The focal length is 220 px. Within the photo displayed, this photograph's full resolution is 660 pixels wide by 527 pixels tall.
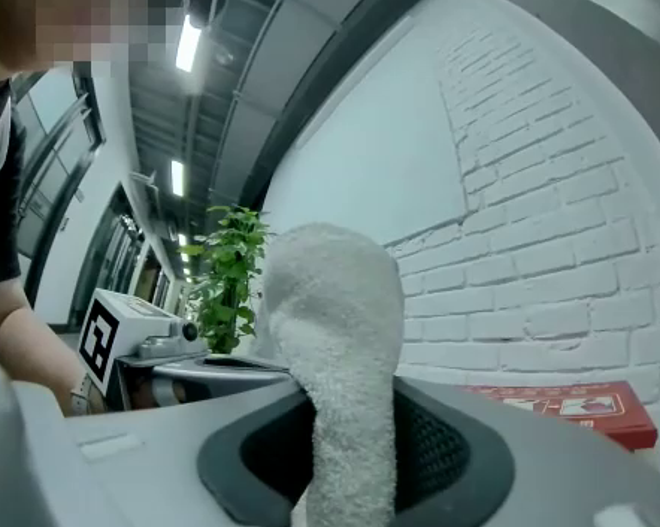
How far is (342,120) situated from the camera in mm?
1531

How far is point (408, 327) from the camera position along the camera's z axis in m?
0.582

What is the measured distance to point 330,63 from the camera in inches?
72.36

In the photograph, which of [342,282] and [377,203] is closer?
[342,282]

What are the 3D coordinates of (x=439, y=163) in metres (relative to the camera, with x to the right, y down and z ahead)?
(0.340, -0.322, 0.624)

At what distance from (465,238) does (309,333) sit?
54.4cm

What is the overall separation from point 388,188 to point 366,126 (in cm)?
59.1

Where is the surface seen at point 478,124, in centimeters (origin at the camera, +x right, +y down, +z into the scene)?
(43.0, -42.3, 52.0)

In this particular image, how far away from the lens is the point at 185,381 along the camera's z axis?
0.129m

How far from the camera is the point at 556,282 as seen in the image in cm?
29.4

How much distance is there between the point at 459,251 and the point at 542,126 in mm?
392

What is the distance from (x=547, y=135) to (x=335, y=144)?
4.464 feet

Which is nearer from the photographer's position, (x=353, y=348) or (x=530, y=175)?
(x=353, y=348)

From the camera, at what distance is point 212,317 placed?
1.319 metres

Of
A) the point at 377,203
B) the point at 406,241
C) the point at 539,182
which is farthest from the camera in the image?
the point at 377,203

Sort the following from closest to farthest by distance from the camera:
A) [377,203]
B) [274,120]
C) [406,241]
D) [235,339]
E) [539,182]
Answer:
[539,182] < [406,241] < [377,203] < [235,339] < [274,120]

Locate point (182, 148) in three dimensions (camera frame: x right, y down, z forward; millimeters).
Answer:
(-2550, -1931, 3344)

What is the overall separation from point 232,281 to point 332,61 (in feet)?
7.348

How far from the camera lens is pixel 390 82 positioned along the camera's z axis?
1.066 metres

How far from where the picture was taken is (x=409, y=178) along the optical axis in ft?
2.404

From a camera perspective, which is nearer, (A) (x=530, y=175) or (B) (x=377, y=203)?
(A) (x=530, y=175)

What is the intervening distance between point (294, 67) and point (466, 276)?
2.532 metres

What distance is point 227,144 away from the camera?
2.905 m
